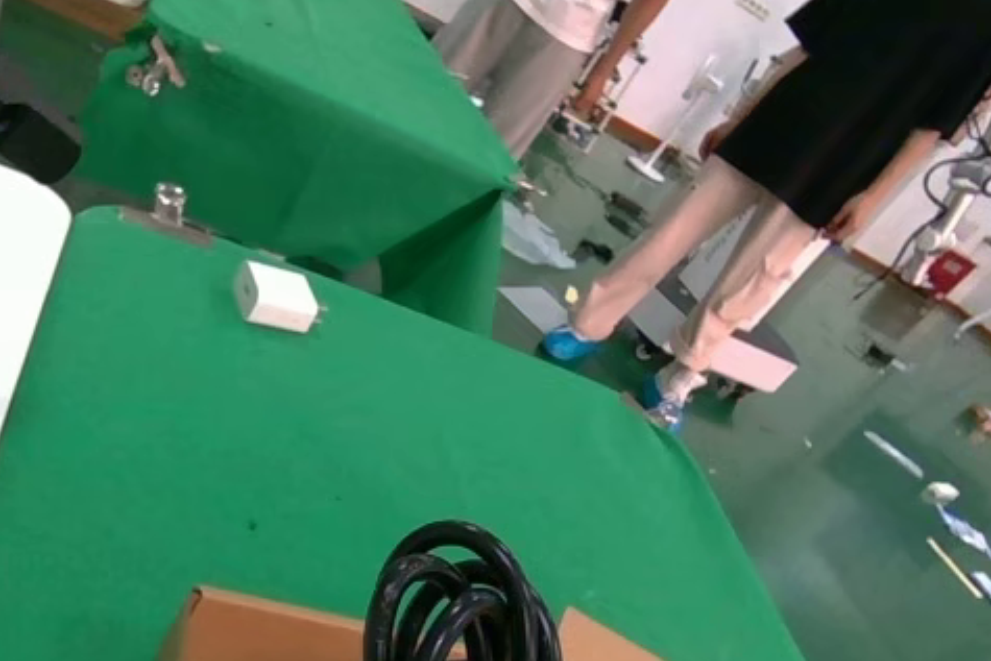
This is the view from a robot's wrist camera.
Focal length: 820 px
- When you look at this photo, can you tell me which of the two, the box at (x=243, y=659) or the small white block at (x=276, y=297), is positioned farther away from the camera that took it?
- Given the box at (x=243, y=659) and the small white block at (x=276, y=297), the farther one from the lens is the small white block.
- Tell me if the small white block at (x=276, y=297) would slide into a 100 mm opening without touching the sides. Write 1 for yes and 0 for no.
- 1
